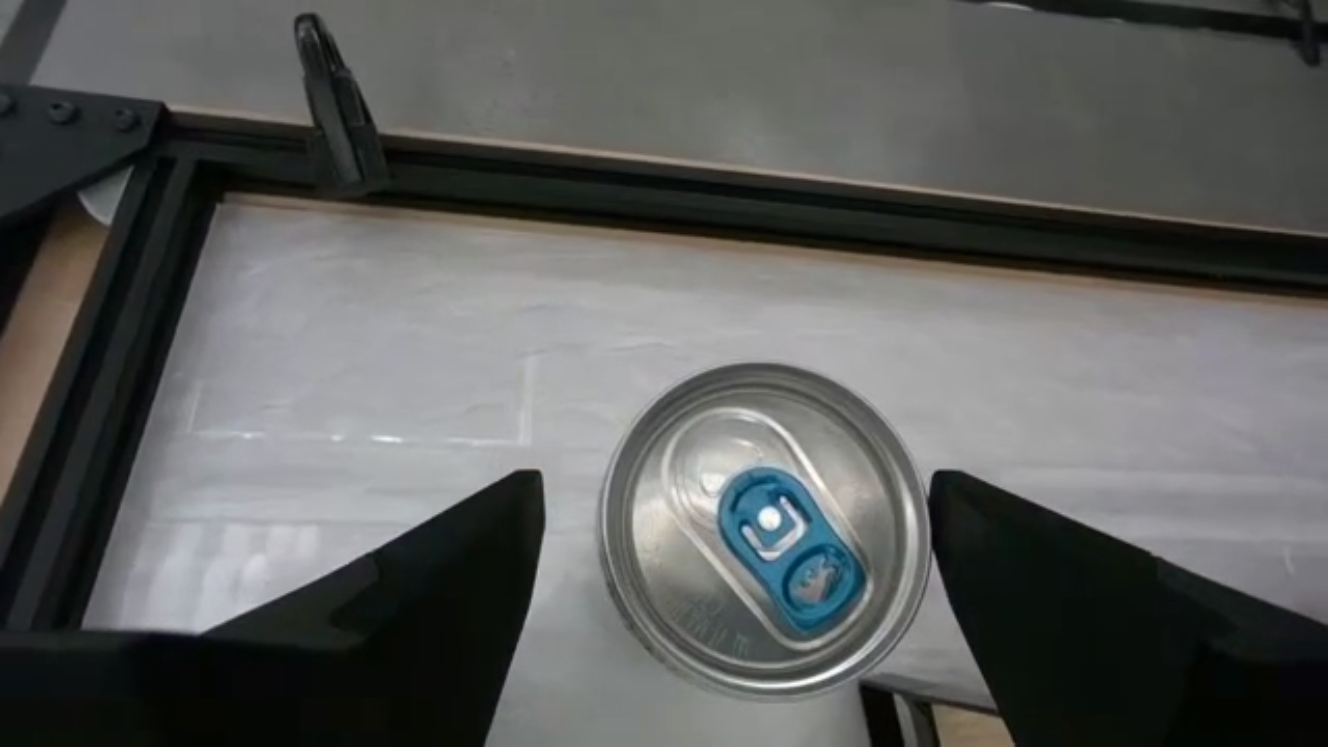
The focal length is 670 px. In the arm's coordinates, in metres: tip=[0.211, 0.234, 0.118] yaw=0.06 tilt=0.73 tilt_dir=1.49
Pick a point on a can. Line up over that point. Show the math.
Can: at (768, 532)
Where the gripper would land: (732, 497)
Gap right in the picture ≈ 0.004 m
Gap up in the picture ≈ -0.006 m
Picture right, in the arm's axes = (cos(yaw), sin(yaw)) = (cos(0.06), sin(0.06)) = (0.998, 0.060)
Picture up, in the arm's axes = (-sin(yaw), cos(yaw)) = (-0.060, 0.998)
Move = gap right × picture right + gap up × picture up = 0.004 × (0.998, 0.060) + (-0.006) × (-0.060, 0.998) = (0.004, -0.006) m
New position = tip + move = (0.211, 0.234) + (0.004, -0.006) = (0.215, 0.228) m
Distance to move = √(0.004² + (-0.006)²) = 0.007 m
Lined up before moving (within 0.02 m)? 0.007 < 0.02, so yes
